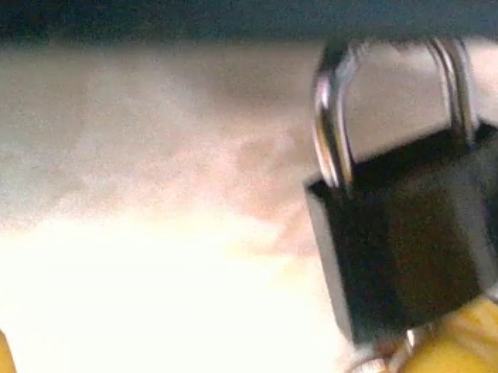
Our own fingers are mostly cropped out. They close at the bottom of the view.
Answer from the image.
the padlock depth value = 3.3 inches.
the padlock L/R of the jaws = Right.
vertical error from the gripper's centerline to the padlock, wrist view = 1.0 inches up.
